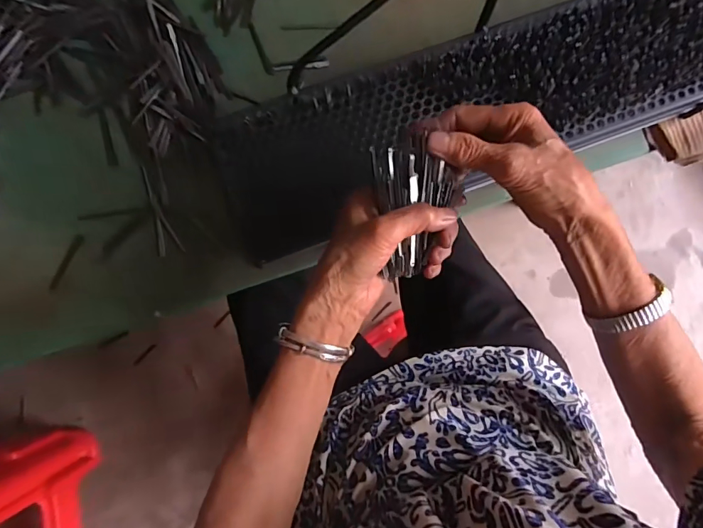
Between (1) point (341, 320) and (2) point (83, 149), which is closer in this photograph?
(1) point (341, 320)

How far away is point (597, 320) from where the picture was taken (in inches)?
13.43

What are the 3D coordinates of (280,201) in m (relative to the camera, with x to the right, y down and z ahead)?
(-0.068, -0.062, 0.442)

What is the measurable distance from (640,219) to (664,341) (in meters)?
0.952

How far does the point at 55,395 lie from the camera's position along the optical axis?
105.7cm

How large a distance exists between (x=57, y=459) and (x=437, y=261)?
1.024 meters

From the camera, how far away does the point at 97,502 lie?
102.0cm

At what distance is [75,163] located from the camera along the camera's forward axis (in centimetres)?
50.4

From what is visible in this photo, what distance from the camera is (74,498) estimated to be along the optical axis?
0.926m

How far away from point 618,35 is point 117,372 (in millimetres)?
1131

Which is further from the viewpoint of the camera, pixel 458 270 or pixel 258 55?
pixel 458 270

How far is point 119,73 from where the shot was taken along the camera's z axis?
20.04 inches

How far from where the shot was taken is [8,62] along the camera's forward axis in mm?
504

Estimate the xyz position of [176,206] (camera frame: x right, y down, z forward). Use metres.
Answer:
(-0.186, -0.061, 0.489)

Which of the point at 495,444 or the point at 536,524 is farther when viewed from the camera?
the point at 495,444

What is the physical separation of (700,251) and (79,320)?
136.5 centimetres

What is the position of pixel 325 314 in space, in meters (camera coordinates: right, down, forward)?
(-0.017, 0.037, 0.319)

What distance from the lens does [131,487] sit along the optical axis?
3.455ft

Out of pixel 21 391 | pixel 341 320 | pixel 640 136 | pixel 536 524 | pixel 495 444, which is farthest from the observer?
pixel 21 391

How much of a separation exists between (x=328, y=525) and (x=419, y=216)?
0.947 feet

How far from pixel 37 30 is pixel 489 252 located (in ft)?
3.458

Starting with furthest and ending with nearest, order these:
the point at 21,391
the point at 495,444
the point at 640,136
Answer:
1. the point at 21,391
2. the point at 640,136
3. the point at 495,444

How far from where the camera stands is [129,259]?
489 mm
